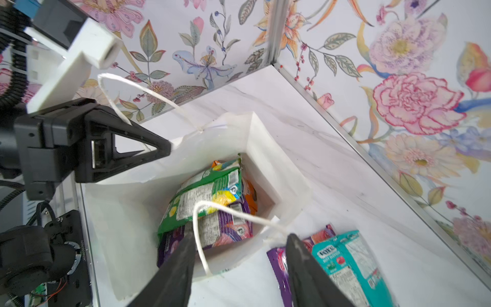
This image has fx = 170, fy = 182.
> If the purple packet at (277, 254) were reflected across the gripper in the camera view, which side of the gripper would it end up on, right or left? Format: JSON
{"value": "left"}
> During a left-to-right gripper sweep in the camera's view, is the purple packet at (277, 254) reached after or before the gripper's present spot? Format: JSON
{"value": "after"}
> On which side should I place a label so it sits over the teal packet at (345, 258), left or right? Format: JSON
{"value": "right"}
